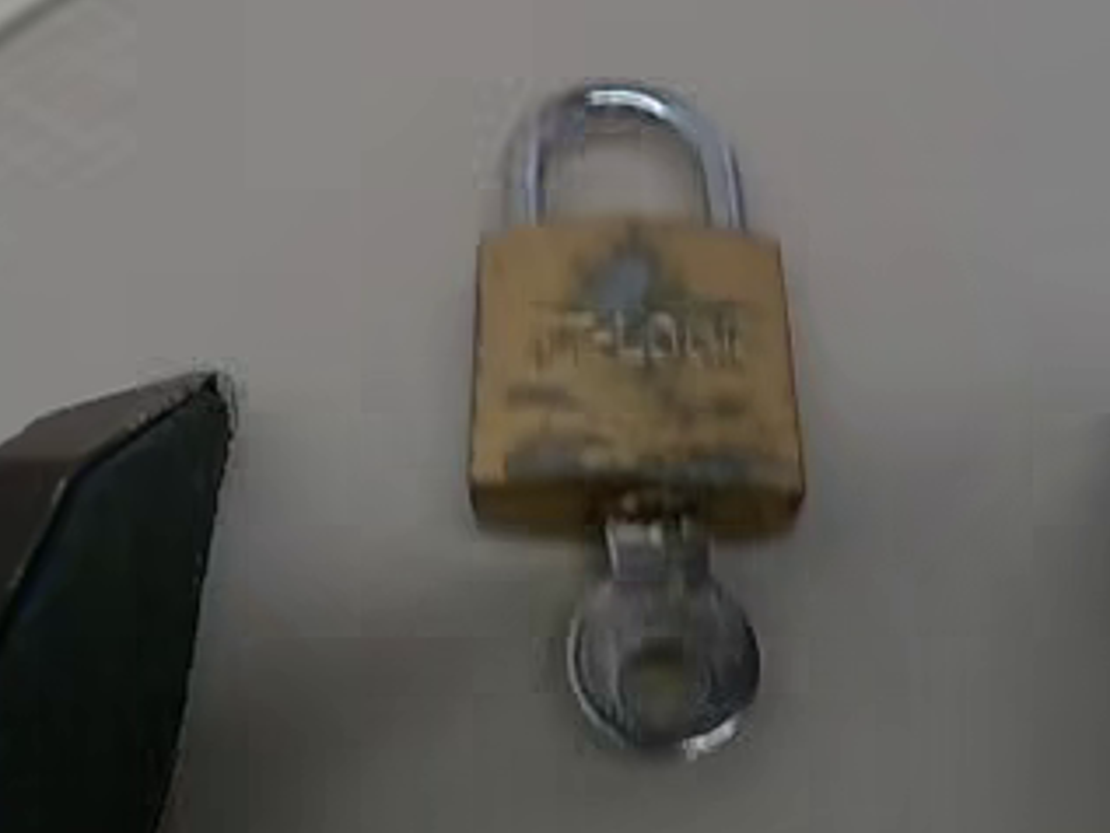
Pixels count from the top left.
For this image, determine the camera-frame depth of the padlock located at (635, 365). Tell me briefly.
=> The padlock located at (635, 365) sits about 0.096 m away.
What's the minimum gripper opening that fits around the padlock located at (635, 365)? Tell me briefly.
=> I'd say 0.022 m.
